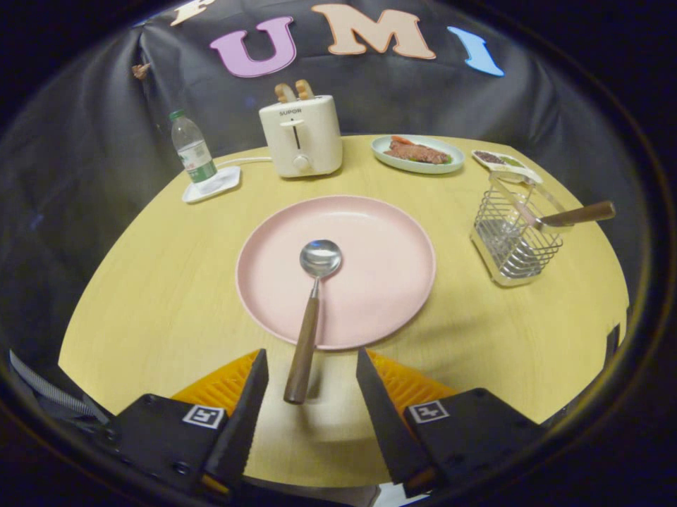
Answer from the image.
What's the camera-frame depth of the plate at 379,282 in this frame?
Close to 235 millimeters.
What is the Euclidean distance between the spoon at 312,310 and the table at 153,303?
I'd say 239 millimeters.
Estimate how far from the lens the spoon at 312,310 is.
Roughly 186 millimeters from the viewpoint.
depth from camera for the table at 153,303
Somewhere near 237 millimeters.
